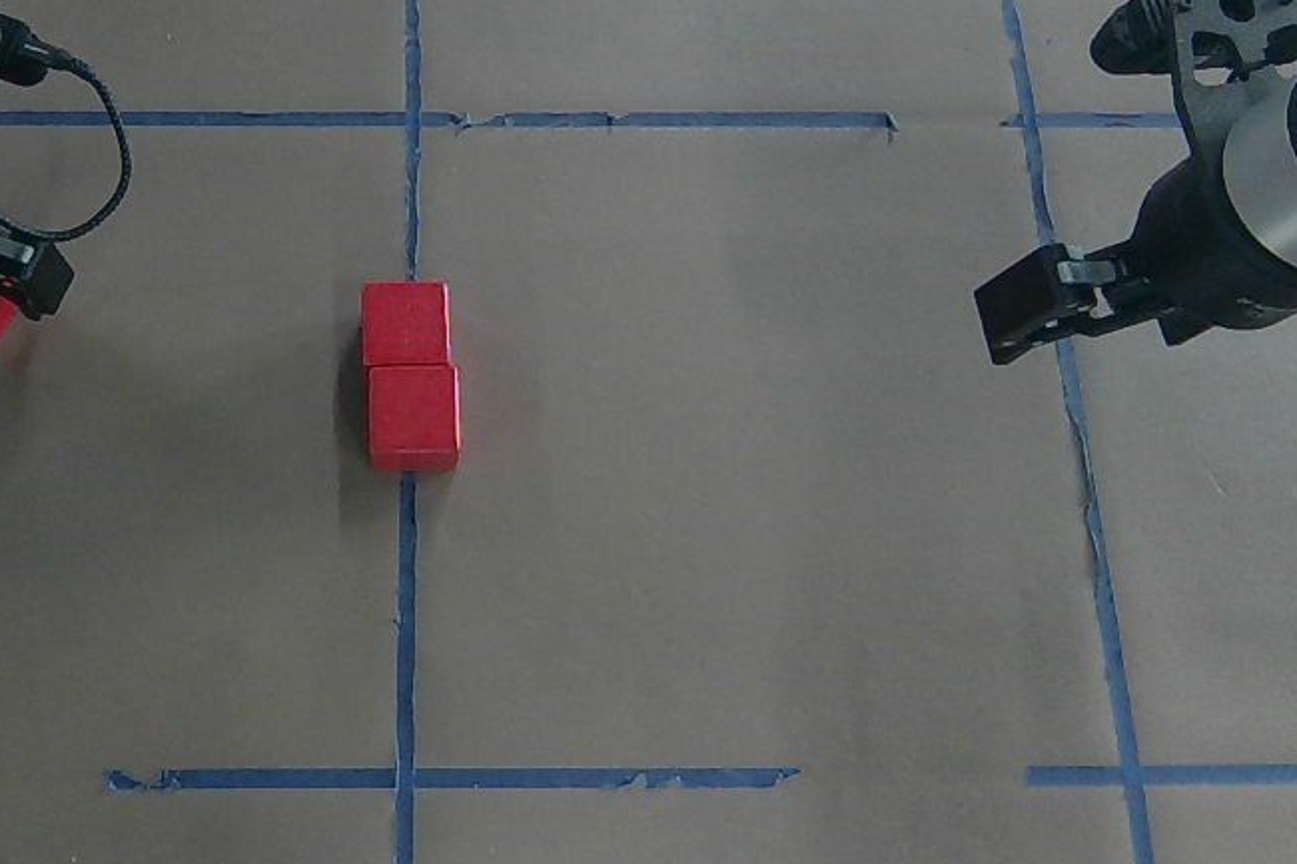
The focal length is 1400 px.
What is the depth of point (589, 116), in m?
0.899
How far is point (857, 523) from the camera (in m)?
0.810
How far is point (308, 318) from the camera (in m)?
0.852
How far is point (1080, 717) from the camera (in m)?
0.769
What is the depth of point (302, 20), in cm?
92.7
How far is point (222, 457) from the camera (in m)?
0.817
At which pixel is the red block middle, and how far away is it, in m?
(404, 320), 0.794 m
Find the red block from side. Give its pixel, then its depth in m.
(414, 410), 0.779 m
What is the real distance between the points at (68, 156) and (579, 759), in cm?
47.9
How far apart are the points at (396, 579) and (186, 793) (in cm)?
16.0
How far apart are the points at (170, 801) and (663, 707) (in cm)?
27.2
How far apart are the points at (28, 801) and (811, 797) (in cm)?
42.2
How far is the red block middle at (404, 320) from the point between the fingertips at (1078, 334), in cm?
35.2
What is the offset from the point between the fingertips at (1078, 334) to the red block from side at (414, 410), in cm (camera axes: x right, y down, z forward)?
-33.1, 4.5, 8.8
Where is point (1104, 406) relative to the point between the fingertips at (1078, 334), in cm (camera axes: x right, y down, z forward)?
7.8, 4.7, 13.8
